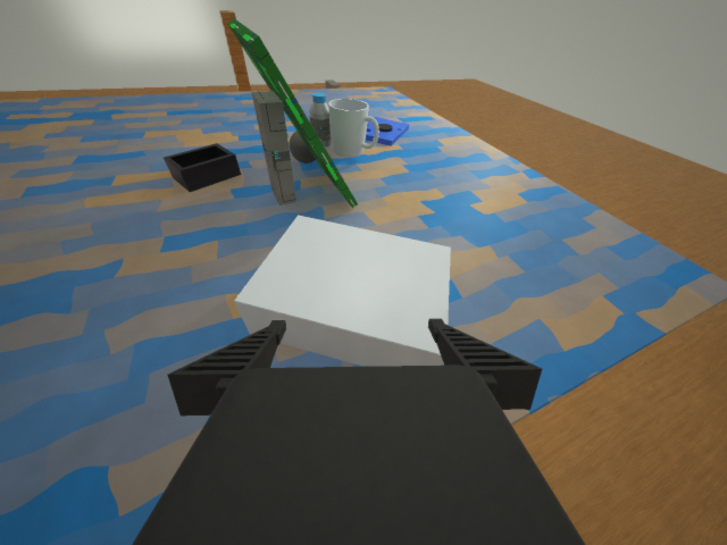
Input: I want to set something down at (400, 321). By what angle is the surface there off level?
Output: 0 degrees
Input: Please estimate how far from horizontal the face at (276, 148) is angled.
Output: 90 degrees
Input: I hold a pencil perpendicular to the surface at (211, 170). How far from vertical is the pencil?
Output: 90 degrees
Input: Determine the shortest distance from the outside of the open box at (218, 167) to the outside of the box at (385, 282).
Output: 10.3 inches
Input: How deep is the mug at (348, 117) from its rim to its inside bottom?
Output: 3.8 inches
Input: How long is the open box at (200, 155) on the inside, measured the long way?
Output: 3.4 inches
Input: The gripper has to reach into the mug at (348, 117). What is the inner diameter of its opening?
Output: 3.2 inches
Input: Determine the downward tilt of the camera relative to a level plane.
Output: 47 degrees
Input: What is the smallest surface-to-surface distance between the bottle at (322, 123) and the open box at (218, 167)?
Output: 8.1 inches
